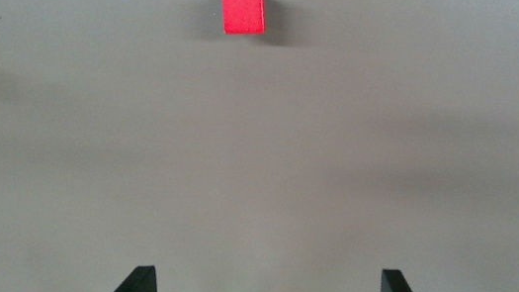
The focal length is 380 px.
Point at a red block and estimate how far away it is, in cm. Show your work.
Pixel: (243, 6)
Edges: (222, 11), (263, 11)
Apparent span = 263 − 222 = 41 px
True span ≈ 5.1 cm
Distance from the camera = focal length × true span ÷ apparent span = 380 × 5.1 ÷ 41 = 47.3 cm
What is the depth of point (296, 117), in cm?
59.9
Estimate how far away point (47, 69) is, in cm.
56.9
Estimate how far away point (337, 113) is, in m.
0.597
